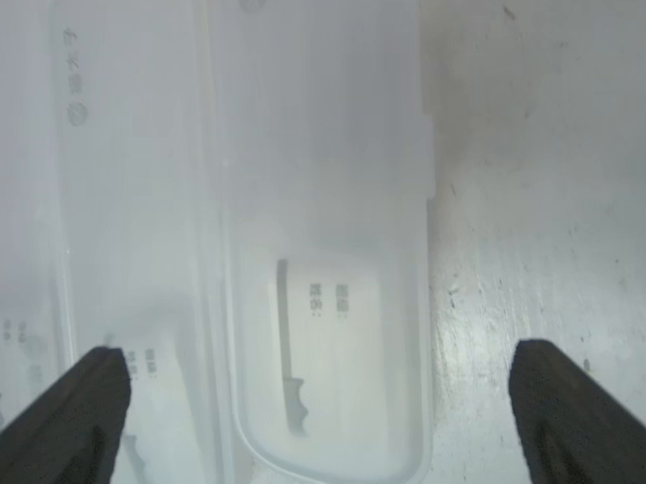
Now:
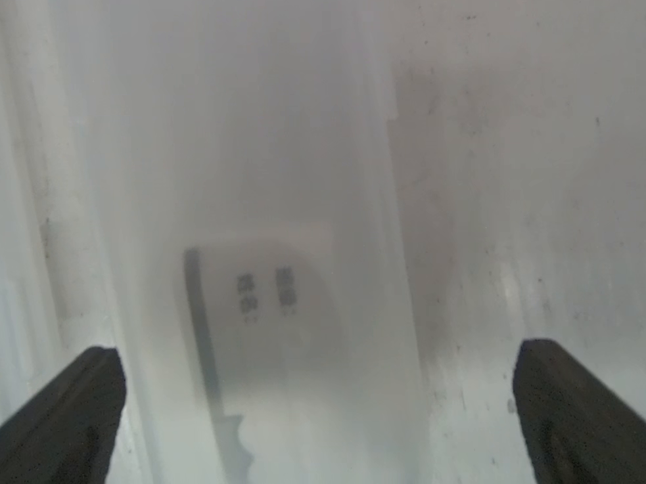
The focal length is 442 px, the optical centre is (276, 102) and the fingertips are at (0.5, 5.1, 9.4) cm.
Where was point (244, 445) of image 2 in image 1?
[302, 401]
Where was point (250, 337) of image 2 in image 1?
[314, 327]
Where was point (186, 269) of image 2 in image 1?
[278, 273]
